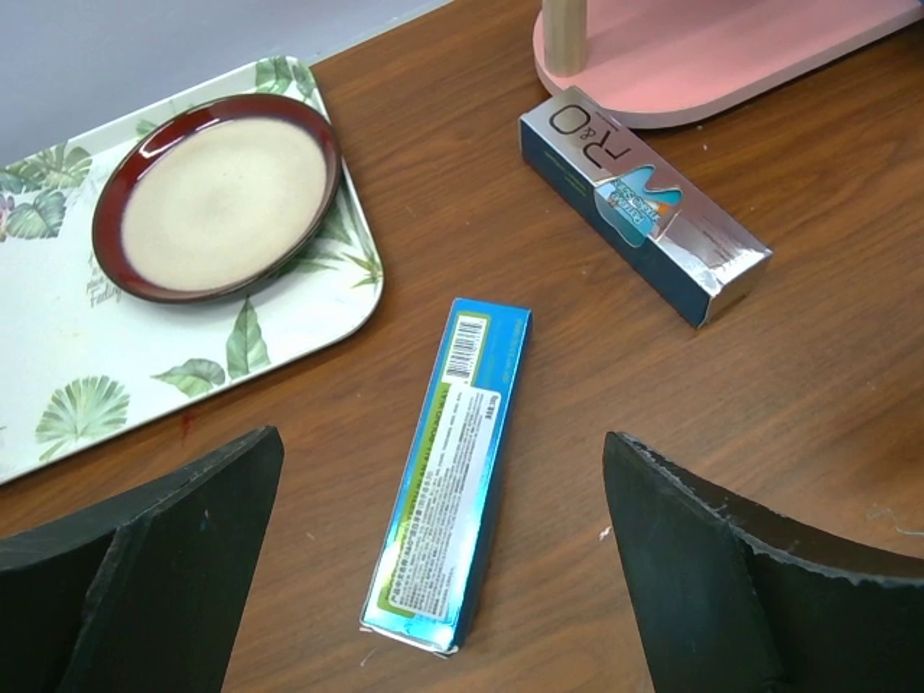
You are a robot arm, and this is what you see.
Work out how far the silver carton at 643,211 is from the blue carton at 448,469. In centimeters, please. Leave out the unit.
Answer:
19.5
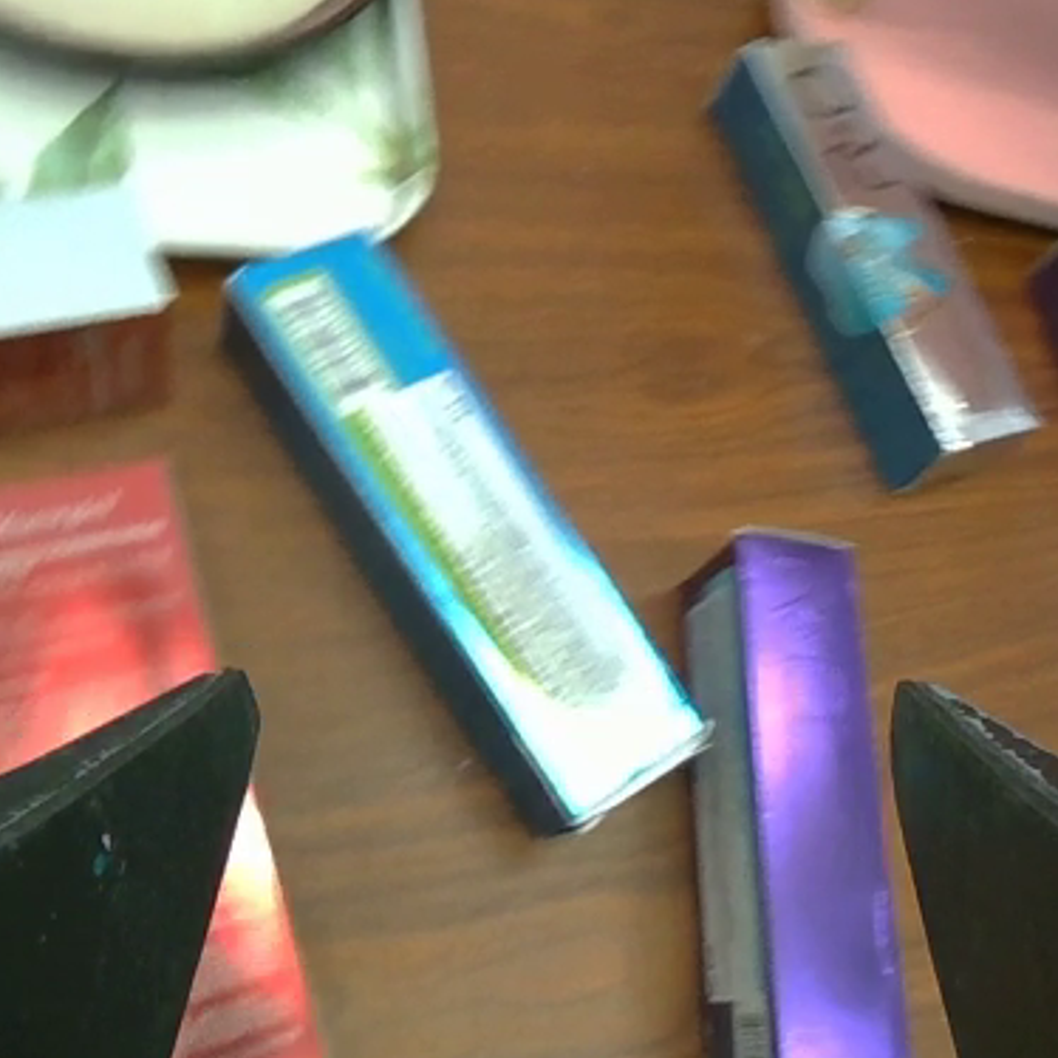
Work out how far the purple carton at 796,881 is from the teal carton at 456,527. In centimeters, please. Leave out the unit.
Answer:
13.6
